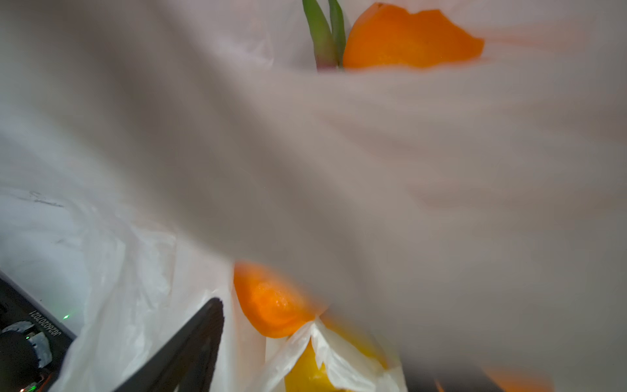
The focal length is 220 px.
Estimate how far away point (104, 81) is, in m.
0.226
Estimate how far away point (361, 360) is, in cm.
11.6
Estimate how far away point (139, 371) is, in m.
0.060
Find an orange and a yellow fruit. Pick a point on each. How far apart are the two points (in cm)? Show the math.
Orange: at (271, 305), depth ≈ 14.2 cm
Yellow fruit: at (305, 376), depth ≈ 13.9 cm
Difference in the image plane ≈ 4.7 cm
Depth difference = 14.2 - 13.9 = 0.3 cm
Distance = √(difference in the image plane² + depth difference²) = √(4.7² + 0.3²) = 4.7 cm
